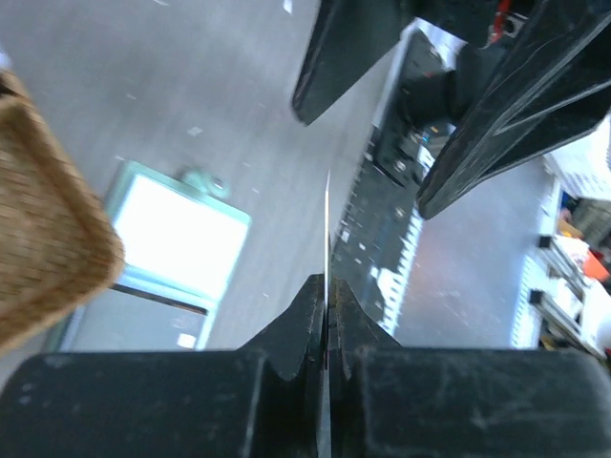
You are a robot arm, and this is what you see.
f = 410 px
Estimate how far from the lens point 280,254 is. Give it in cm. It's about 38.5 cm away.
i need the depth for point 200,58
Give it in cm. Approximately 33.3 cm.
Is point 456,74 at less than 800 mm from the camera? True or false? true
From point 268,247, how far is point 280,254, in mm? approx 15 mm
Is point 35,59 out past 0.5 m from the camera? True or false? false
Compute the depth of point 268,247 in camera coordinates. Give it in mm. Point 268,247 sits about 376 mm away.
